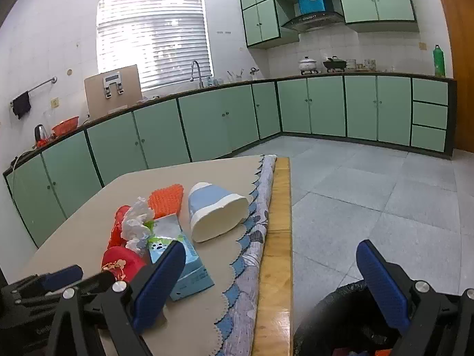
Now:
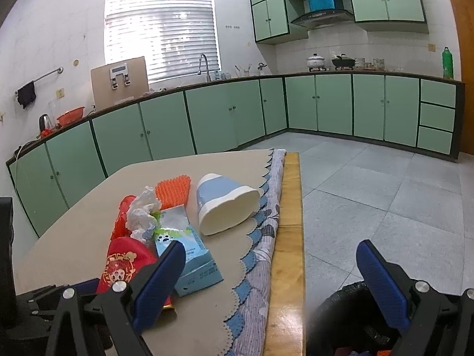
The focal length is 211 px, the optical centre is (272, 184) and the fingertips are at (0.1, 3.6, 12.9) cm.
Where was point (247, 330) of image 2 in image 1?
[236, 331]
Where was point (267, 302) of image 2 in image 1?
[255, 305]
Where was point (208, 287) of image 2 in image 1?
[199, 292]
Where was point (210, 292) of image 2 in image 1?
[201, 296]
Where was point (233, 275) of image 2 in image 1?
[223, 279]
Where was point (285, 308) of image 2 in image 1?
[273, 310]
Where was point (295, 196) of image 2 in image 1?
[284, 201]
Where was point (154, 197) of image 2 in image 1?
[146, 208]
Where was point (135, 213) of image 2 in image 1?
[129, 223]
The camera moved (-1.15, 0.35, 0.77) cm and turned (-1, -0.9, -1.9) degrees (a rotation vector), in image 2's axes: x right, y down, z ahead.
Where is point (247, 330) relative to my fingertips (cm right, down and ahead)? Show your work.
Match in image 1: (236, 331)
Lens distortion: too large to triangulate
Estimated depth: about 13.2 cm
Right of the camera: about -1.9 cm
Down from the camera: about 11.1 cm
From the fingertips = (right, down, depth) - fingertips = (-1.9, 11.1, 13.2) - (0.1, 3.6, 12.9) = (-2.0, 7.5, 0.3) cm
Would closing now pinch that exact spot? no
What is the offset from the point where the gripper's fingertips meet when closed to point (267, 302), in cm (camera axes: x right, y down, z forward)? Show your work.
Match in image 1: (255, 305)
Lens distortion: too large to triangulate
Estimated depth: about 16.1 cm
Right of the camera: about -0.5 cm
Down from the camera: about 10.2 cm
From the fingertips = (right, down, depth) - fingertips = (-0.5, 10.2, 16.1) - (0.1, 3.6, 12.9) = (-0.6, 6.6, 3.2) cm
Would closing now pinch that exact spot? no
